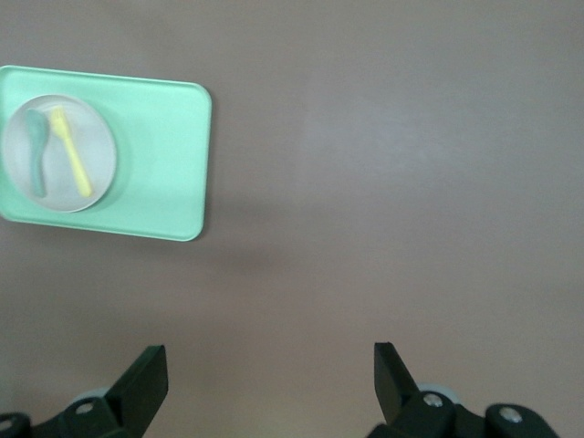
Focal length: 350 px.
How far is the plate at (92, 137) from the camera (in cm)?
59.7
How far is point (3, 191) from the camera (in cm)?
62.9
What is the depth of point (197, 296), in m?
0.637
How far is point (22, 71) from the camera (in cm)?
59.7
